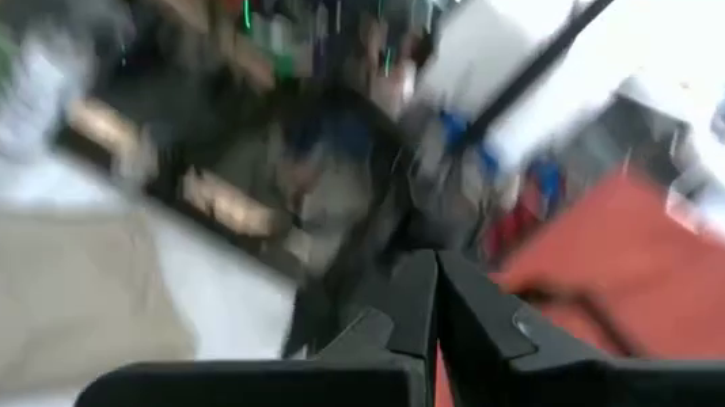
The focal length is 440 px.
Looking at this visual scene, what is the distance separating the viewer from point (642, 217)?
237.8 cm

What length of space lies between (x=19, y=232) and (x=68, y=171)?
0.170 metres

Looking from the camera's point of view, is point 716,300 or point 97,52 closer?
point 97,52

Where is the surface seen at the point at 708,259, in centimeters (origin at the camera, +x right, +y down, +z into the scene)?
(179.5, 29.4, 214.7)

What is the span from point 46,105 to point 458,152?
0.680m

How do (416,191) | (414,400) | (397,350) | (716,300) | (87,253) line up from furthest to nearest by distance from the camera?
(716,300) > (87,253) > (416,191) > (397,350) > (414,400)

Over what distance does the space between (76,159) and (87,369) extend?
0.404 meters

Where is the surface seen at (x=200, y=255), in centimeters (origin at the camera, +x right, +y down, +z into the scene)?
(-30.0, 9.7, 84.0)

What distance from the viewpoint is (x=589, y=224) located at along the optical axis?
2.556m

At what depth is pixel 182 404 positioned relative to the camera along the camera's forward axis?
0.037 m

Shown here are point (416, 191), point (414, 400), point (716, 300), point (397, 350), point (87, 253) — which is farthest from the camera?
point (716, 300)

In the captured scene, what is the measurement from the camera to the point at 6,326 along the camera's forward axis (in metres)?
0.521

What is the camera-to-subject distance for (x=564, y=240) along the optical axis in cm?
262.7

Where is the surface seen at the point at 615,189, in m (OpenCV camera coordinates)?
(1.515, -0.085, 2.516)

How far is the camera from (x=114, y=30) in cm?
65.6

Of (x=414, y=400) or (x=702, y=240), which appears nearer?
(x=414, y=400)

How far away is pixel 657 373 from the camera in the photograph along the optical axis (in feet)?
0.109

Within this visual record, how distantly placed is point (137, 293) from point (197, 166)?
0.958ft

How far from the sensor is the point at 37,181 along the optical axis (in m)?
0.696

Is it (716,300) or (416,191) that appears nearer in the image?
(416,191)

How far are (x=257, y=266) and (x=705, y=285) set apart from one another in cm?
233.1

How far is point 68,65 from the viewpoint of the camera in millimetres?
657
